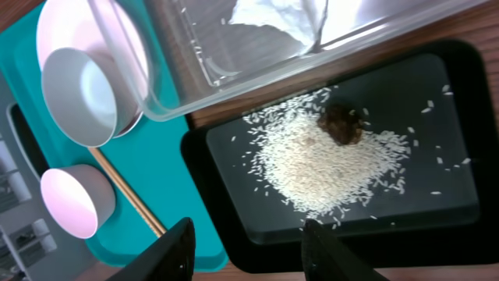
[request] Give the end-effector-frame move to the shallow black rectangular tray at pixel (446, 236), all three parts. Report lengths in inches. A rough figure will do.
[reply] Right 8 inches, then down 5 inches, then forward 4 inches.
